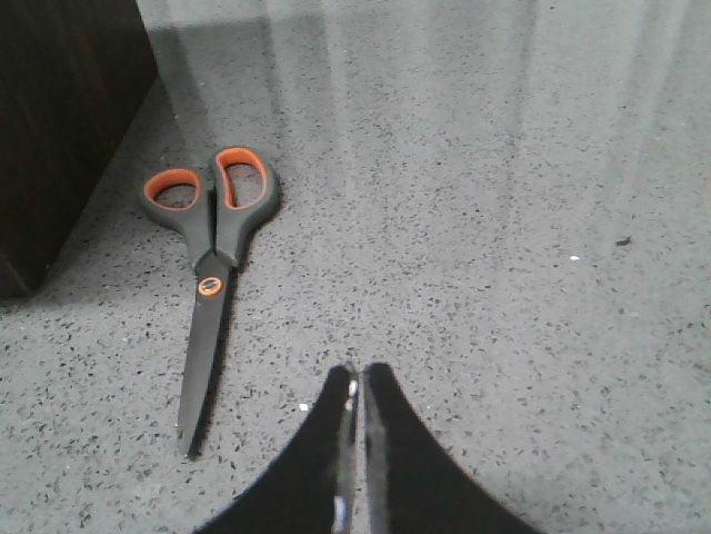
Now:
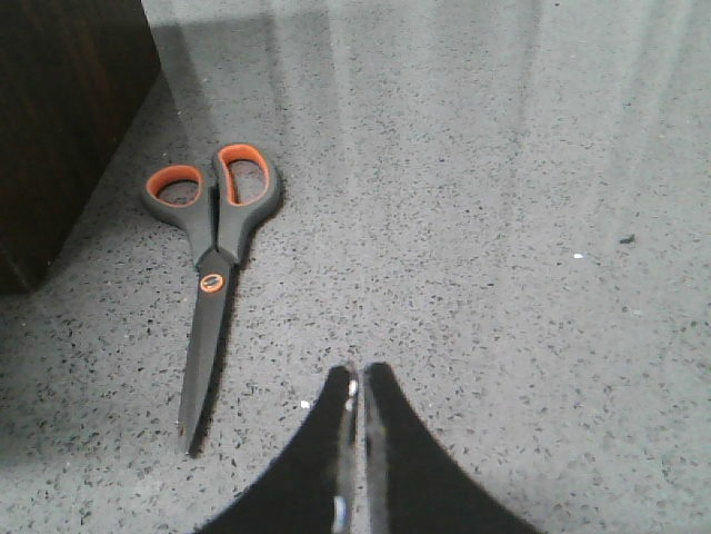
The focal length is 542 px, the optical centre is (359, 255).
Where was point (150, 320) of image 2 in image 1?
[149, 324]
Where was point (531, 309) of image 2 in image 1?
[528, 311]
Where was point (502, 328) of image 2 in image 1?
[500, 330]
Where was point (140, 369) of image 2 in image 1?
[139, 373]
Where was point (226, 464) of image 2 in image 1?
[225, 466]
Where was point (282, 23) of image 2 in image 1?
[279, 27]
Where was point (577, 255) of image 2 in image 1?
[573, 257]
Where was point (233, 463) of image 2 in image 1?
[233, 465]
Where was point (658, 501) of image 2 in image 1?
[655, 502]
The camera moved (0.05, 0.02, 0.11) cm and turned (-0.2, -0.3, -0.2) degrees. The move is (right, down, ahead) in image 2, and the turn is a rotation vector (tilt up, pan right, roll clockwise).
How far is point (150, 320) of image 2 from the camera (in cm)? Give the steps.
In image 1: (149, 324)
Lens distortion: small
With the camera's turn undone = (149, 324) rotated by (0.2, 0.3, 0.2) degrees = (152, 321)
Disparity in x = 152 - 150 = 2 px, too small to triangulate
Depth by eye ≈ 25.1 cm
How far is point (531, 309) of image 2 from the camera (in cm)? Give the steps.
In image 1: (528, 311)
Lens distortion: small
With the camera's turn undone = (528, 311) rotated by (0.2, 0.3, 0.2) degrees = (531, 310)
Disparity in y = 310 - 309 = 1 px, too small to triangulate
Depth by eye ≈ 24.1 cm
